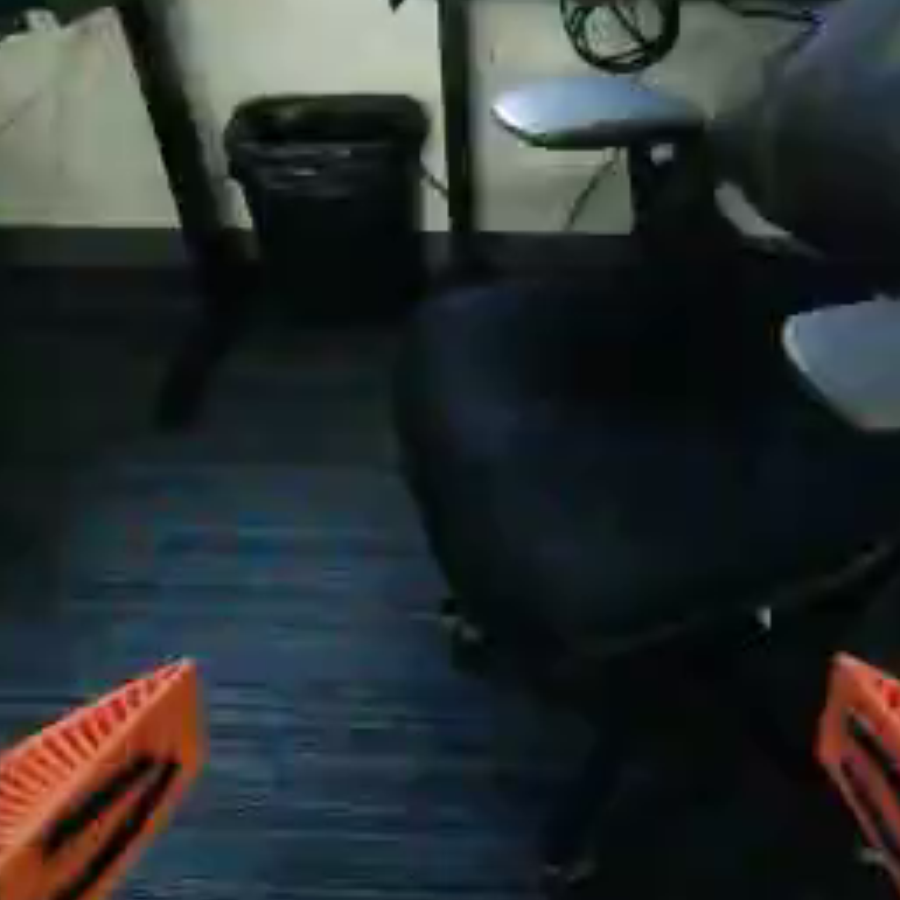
Input: Does the black bin measure less than 0.2 m from side to side?
A. No B. Yes
Output: A
